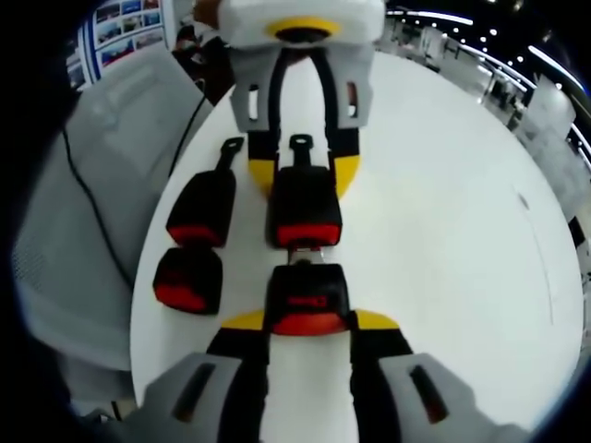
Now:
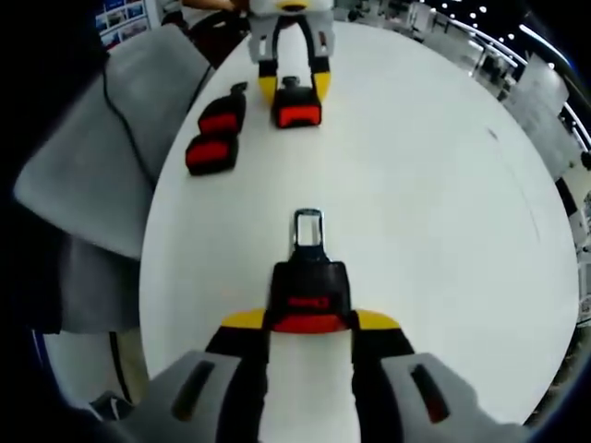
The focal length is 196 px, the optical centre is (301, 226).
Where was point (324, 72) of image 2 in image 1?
[350, 155]
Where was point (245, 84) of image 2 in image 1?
[240, 141]
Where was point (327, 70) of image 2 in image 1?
[355, 152]
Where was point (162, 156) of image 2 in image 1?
[140, 243]
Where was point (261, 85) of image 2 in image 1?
[253, 170]
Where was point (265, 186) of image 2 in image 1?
hidden
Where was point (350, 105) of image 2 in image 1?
[379, 195]
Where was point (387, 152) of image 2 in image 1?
[420, 286]
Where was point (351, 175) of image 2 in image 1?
hidden
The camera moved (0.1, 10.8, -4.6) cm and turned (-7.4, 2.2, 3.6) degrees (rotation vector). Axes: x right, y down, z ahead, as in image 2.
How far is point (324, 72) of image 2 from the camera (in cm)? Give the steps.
Match in image 1: (350, 155)
Lens distortion: too large to triangulate
Estimated depth: about 17.6 cm
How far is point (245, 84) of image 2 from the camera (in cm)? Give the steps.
Match in image 1: (240, 141)
Lens distortion: too large to triangulate
Estimated depth: about 25.3 cm
